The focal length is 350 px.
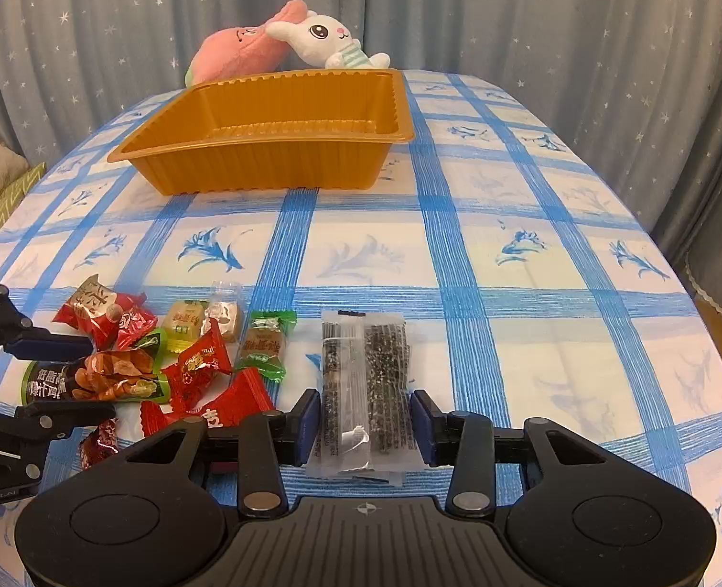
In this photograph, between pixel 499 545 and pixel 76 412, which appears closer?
pixel 499 545

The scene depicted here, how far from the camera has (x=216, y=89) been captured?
37.7cm

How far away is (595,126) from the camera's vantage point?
2.617 feet

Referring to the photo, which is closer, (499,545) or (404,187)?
(499,545)

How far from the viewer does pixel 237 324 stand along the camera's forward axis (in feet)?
0.625

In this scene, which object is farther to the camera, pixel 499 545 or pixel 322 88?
pixel 322 88

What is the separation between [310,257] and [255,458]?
18.3cm

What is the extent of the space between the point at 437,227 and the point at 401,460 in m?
0.187

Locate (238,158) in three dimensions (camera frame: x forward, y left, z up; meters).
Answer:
(0.267, 0.100, 0.111)

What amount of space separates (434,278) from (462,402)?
0.286 ft

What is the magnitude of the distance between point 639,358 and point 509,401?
0.352ft

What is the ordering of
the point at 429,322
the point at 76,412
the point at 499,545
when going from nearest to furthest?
the point at 499,545 < the point at 76,412 < the point at 429,322

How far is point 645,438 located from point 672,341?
0.093 m

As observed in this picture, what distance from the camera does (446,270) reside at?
0.764 ft

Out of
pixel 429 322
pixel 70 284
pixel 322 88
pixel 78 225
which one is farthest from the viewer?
pixel 322 88

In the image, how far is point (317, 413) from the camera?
0.396 feet

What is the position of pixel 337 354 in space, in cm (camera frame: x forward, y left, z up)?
(14.6, 1.0, -2.5)

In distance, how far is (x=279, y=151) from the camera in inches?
10.27

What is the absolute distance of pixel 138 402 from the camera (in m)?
0.164

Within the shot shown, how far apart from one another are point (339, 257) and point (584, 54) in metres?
0.912

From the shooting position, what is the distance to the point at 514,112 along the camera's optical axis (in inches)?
19.00

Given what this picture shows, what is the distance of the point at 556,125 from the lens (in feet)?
2.507

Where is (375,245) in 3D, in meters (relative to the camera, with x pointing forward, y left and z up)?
(0.250, -0.010, 0.033)
